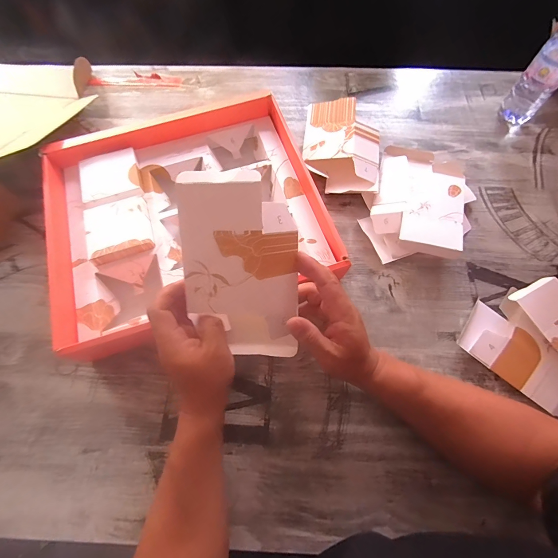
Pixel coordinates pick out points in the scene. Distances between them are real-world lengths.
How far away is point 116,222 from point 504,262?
0.57 m

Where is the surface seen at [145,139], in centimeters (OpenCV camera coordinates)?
(-22.1, -23.2, 51.3)

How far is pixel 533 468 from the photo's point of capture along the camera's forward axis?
1.077 feet

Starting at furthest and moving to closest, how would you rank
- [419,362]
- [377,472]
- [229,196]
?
[419,362]
[377,472]
[229,196]

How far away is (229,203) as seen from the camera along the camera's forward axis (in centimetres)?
30.1

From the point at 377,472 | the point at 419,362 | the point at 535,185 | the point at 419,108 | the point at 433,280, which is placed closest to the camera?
the point at 377,472

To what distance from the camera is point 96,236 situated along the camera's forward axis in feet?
1.42

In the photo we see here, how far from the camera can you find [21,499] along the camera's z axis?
0.36 m

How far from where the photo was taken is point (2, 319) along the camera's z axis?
44.3cm

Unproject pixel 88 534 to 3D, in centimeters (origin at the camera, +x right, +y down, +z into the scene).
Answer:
(-21.5, 28.8, 35.0)

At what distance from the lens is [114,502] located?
1.187 feet

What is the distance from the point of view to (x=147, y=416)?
1.293 feet

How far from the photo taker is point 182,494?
29.8 cm

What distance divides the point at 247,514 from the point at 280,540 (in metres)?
0.04

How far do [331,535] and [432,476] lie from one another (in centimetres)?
13.8

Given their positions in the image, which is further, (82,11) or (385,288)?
(82,11)

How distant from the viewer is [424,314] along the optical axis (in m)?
0.44

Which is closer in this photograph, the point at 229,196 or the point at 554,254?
the point at 229,196

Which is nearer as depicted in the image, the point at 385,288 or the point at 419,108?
the point at 385,288

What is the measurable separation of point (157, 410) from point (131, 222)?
0.849 ft

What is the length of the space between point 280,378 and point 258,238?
205mm

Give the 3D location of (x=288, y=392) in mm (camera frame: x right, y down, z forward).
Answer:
(13, 149, 407)

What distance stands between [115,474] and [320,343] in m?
0.30
